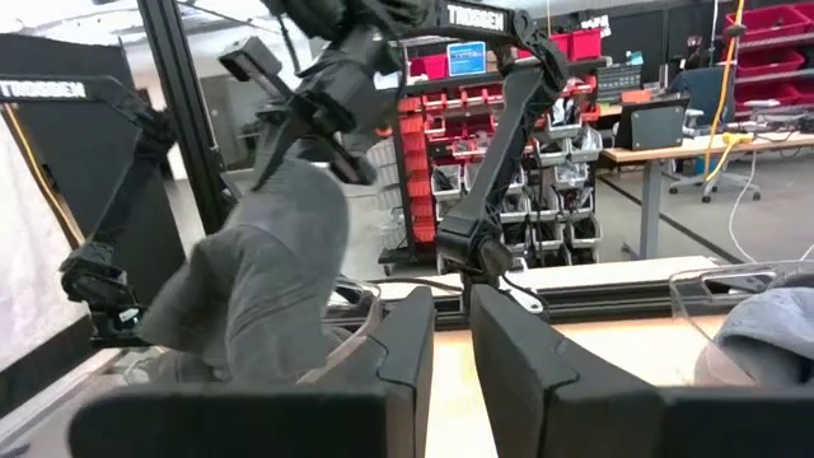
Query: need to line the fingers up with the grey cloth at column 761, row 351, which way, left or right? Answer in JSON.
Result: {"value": "right"}
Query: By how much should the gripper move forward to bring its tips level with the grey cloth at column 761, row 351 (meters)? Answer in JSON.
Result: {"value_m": 0.138}
